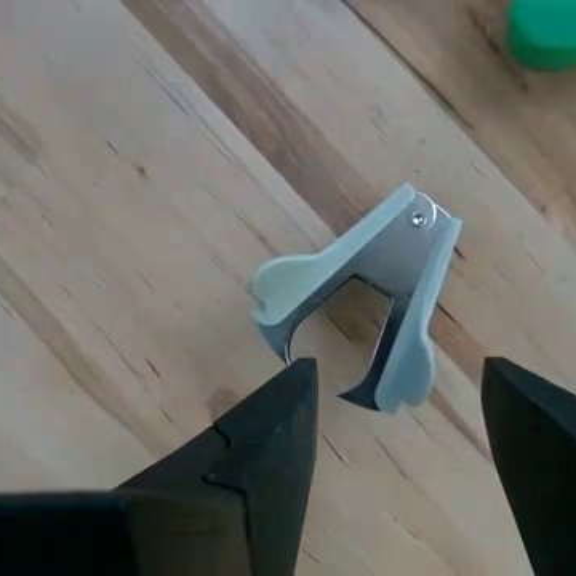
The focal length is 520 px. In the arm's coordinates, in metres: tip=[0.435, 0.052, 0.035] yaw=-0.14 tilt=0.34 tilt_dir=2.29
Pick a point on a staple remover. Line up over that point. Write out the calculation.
Staple remover: pixel (400, 252)
Where the gripper would land: (422, 354)
Error right in the image ≈ -0.007 m
Error up in the image ≈ 0.024 m
Image right, in the arm's axes = (cos(yaw), sin(yaw)) = (cos(-0.14), sin(-0.14)) = (0.990, -0.140)
Image up, in the arm's axes = (-sin(yaw), cos(yaw)) = (0.140, 0.990)
Move = error right * image right + error up * image up = -0.007 * (0.990, -0.140) + 0.024 * (0.140, 0.990) = (-0.004, 0.025) m
New position = tip + move = (0.435, 0.052) + (-0.004, 0.025) = (0.431, 0.077) m
Distance to move = sqrt((-0.004)^2 + 0.025^2) = 0.025 m
Lined up to begin with (within 0.02 m)? 0.025 >= 0.02, so no
